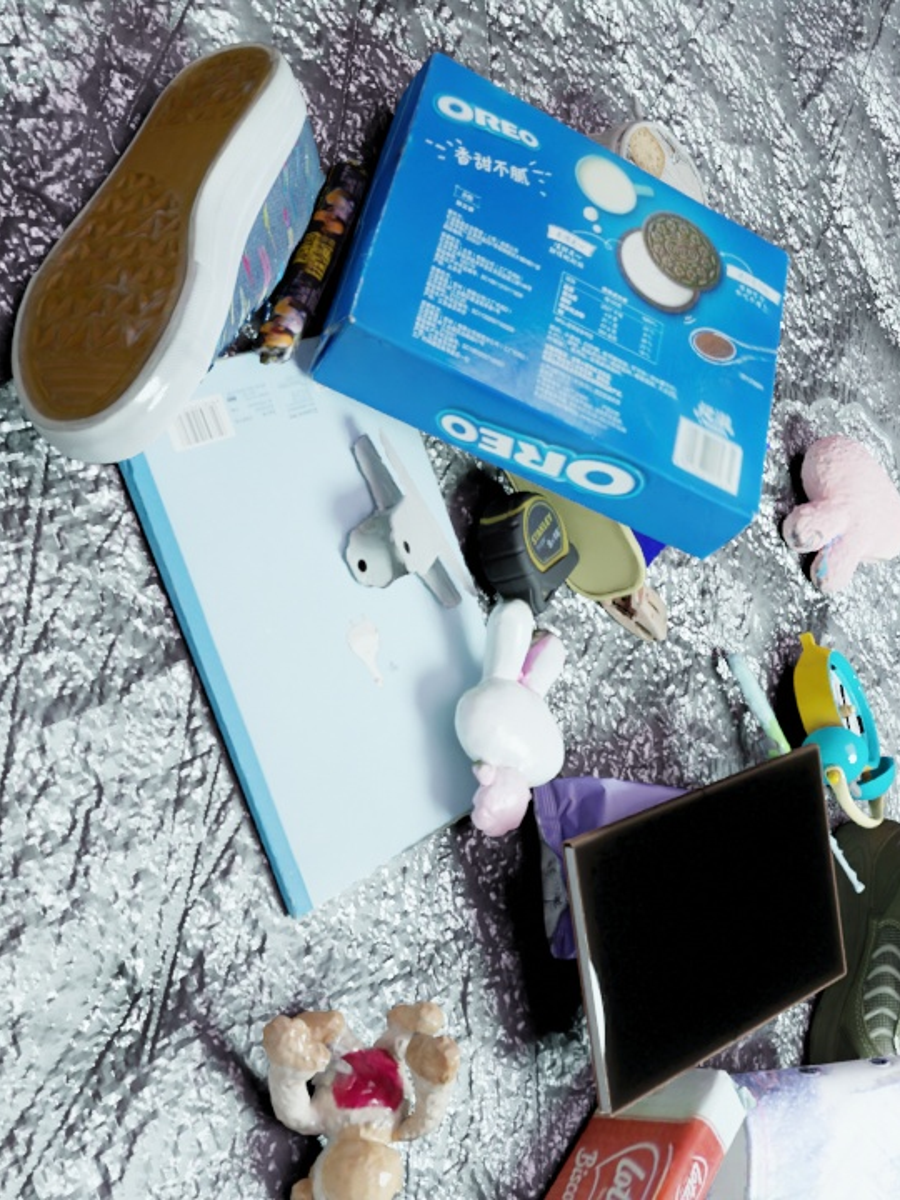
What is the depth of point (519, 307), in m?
0.785
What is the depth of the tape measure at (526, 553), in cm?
83.2
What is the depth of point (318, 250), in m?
0.744
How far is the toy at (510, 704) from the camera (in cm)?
78.8
